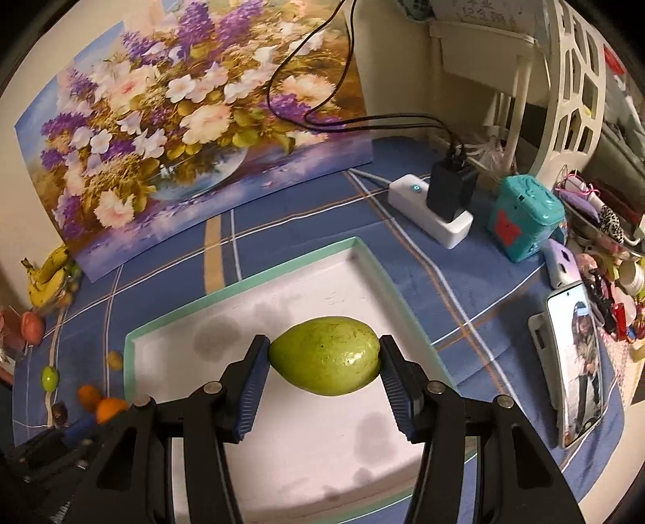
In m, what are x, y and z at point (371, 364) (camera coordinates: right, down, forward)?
(0.021, 0.037, 0.099)

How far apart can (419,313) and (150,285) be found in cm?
35.3

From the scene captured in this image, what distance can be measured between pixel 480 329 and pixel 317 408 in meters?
0.174

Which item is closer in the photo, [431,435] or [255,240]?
[431,435]

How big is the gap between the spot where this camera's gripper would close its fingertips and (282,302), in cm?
12.9

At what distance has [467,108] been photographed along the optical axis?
42.3cm

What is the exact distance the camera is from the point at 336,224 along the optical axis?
0.313 meters

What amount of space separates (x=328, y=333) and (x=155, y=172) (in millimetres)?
359

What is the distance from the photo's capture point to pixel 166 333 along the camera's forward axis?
24.2 cm

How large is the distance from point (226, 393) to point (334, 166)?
37.9 centimetres

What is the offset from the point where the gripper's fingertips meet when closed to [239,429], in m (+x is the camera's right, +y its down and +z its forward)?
(-0.026, 0.009, -0.068)

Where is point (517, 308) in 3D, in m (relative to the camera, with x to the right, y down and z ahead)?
(0.218, 0.036, 0.209)

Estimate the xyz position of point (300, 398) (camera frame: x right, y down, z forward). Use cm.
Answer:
(-1.8, 10.6, 19.5)

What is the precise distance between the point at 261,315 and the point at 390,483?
0.662ft

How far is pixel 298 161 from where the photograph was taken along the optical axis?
1.158 feet

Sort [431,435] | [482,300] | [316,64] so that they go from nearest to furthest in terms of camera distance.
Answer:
[431,435]
[482,300]
[316,64]

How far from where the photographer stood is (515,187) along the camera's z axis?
0.666ft

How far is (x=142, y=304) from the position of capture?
0.280 m

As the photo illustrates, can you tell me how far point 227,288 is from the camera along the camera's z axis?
0.778 ft

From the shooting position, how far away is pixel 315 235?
305 mm

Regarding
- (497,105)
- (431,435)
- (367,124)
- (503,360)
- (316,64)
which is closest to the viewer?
(431,435)

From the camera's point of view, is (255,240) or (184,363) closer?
(184,363)

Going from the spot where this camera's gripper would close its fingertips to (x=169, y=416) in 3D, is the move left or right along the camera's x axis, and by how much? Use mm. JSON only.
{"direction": "left", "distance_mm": 51}

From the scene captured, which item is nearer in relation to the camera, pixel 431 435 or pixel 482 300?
pixel 431 435

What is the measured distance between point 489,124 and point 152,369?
0.912 metres

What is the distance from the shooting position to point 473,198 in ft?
1.044

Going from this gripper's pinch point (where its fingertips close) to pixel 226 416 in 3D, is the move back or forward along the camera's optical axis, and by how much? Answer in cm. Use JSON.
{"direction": "back", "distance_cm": 6.6}
